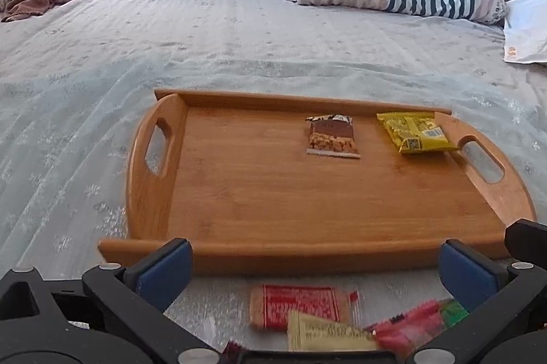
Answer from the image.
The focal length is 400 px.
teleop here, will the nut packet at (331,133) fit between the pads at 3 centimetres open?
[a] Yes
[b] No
b
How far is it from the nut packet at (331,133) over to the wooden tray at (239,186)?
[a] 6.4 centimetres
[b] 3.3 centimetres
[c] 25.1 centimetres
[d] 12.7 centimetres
d
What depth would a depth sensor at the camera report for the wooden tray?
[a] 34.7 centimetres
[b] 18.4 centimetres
a
